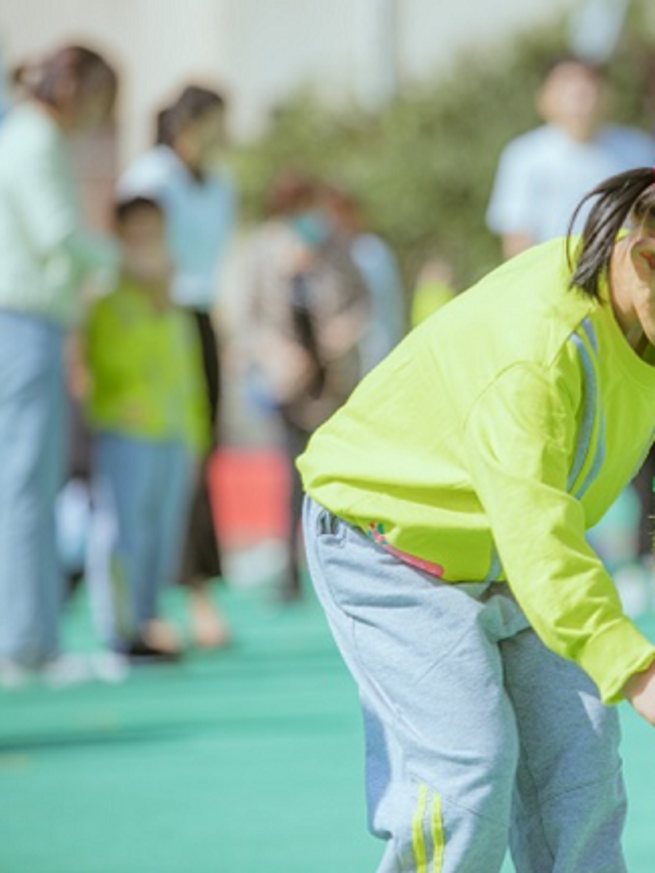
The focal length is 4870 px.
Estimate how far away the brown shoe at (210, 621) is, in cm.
1910.9
